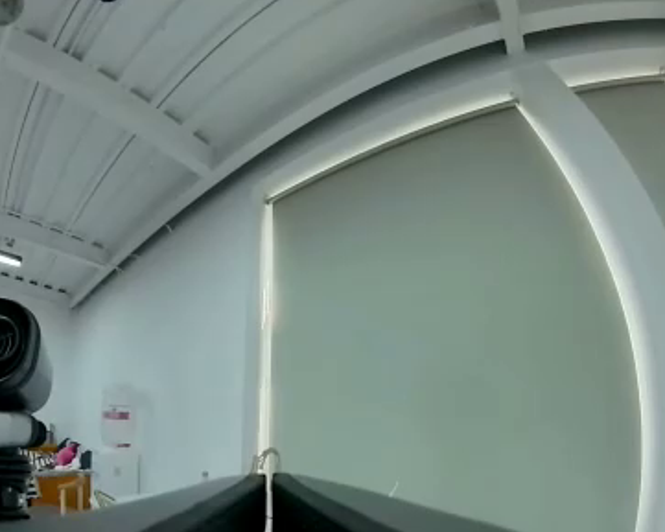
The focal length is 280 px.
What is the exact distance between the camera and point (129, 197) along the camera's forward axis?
81.89 inches

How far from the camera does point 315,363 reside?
4.311 ft

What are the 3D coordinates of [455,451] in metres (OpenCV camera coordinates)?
(0.511, 0.676, 0.912)

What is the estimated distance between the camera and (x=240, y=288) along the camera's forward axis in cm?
154.0

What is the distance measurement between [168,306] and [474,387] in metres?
2.00

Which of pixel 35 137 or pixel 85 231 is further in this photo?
pixel 85 231

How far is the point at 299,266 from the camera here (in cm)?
161.8

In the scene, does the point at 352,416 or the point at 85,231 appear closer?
the point at 352,416

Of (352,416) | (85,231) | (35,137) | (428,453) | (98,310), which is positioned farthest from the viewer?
(98,310)

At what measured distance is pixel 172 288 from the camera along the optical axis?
191.9 centimetres

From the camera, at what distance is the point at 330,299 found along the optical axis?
1.44 metres

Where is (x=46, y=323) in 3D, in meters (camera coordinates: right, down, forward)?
(-4.229, 0.636, 2.761)

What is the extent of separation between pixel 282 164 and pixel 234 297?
3.013 ft

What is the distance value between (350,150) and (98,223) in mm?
2473

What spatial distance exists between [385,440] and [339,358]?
428mm

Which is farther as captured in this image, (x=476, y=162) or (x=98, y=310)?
(x=98, y=310)

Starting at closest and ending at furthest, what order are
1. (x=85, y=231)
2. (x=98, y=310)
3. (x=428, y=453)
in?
1. (x=428, y=453)
2. (x=85, y=231)
3. (x=98, y=310)

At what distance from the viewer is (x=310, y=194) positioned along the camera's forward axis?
1826 millimetres

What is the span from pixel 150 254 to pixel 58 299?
2.62m

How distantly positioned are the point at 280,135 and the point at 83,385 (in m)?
3.44

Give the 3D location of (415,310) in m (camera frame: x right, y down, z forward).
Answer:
(0.369, 0.185, 1.237)

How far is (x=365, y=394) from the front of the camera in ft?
3.78

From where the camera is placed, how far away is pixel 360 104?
1705 mm
